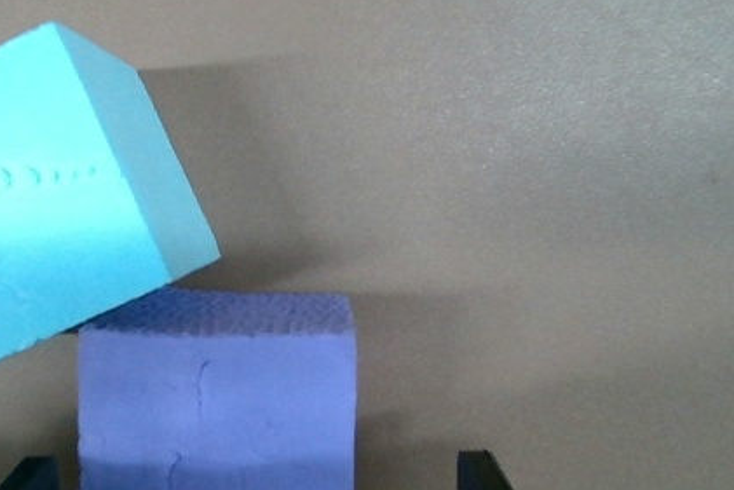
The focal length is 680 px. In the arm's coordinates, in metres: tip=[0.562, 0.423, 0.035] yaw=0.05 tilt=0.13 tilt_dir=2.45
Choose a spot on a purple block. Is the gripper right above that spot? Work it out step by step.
Purple block: pixel (218, 449)
Going straight down, the gripper lands at: (261, 461)
Gap right in the image ≈ -0.005 m
Gap up in the image ≈ 0.011 m
Image right, in the arm's axes = (cos(yaw), sin(yaw)) = (cos(0.05), sin(0.05)) = (0.999, 0.050)
Image up, in the arm's axes = (-sin(yaw), cos(yaw)) = (-0.050, 0.999)
Move = gap right · image right + gap up · image up = -0.005 · (0.999, 0.050) + 0.011 · (-0.050, 0.999) = (-0.006, 0.011) m
New position = tip + move = (0.562, 0.423) + (-0.006, 0.011) = (0.556, 0.434) m
Length of the move = √((-0.006)² + 0.011²) = 0.013 m
Lined up (within 0.02 m)? 0.013 < 0.02, so yes
